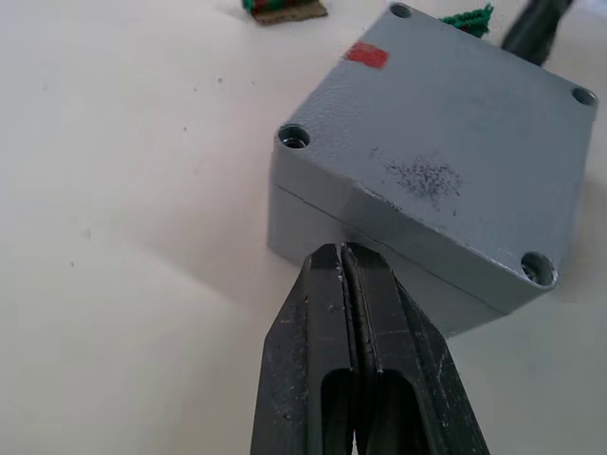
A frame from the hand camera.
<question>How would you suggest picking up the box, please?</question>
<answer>Please grip it firmly across two opposite sides and lift it steadily.</answer>
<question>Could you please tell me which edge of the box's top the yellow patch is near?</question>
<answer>Actually, the patch is red, not yellow.</answer>
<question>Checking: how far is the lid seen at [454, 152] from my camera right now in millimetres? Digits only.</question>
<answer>92</answer>
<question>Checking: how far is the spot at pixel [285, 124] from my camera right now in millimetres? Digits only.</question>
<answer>88</answer>
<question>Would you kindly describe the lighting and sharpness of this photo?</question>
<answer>Brightly lit, but slightly soft.</answer>
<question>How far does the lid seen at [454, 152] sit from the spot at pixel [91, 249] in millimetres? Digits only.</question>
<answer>117</answer>
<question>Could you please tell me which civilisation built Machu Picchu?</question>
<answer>The Inca civilisation.</answer>
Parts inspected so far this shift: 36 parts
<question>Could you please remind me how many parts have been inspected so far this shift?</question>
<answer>36 parts, so far.</answer>
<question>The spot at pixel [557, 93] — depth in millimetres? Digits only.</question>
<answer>111</answer>
